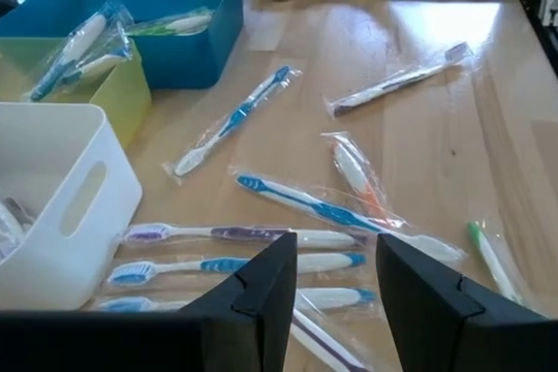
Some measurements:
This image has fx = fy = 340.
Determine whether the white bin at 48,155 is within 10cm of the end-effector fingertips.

no

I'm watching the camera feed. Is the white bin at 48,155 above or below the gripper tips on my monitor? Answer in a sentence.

The white bin at 48,155 appears above the gripper tips in the photo.

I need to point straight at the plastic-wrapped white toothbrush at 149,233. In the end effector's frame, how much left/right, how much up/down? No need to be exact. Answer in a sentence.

Go 13cm to the left and 7cm down.

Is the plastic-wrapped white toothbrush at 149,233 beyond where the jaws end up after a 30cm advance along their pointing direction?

no

